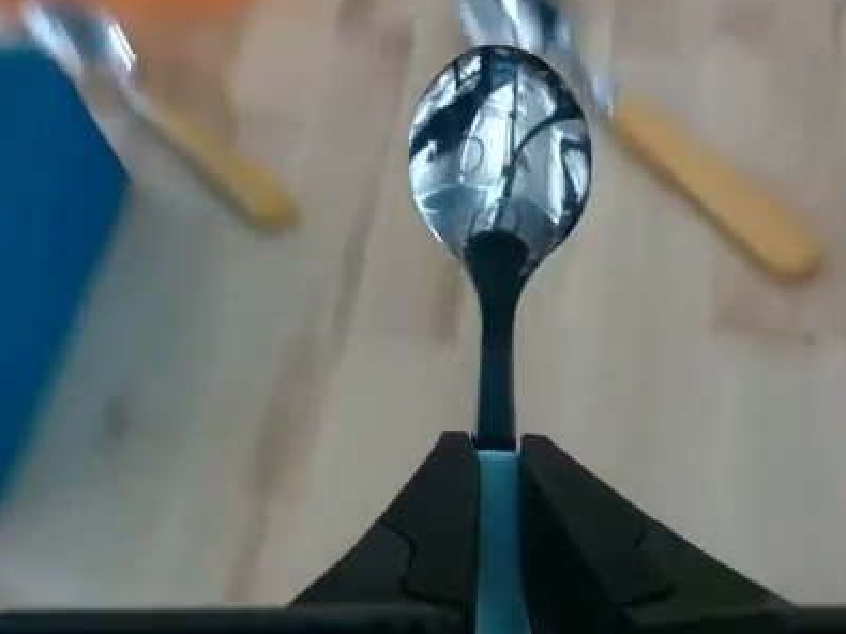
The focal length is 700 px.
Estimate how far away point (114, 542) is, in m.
0.248
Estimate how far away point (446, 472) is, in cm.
8.9
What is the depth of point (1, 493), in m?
0.261
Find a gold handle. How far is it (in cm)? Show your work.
Position in the image: (742, 208)
Edge pixels: (618, 98), (814, 271)
Size in the image = √((814 - 618)² + (271 - 98)²) = 261 px
Actual size ≈ 10.1 cm
Depth = focal length × actual size / size in the image = 700 × 10.1 / 261 = 27.1 cm
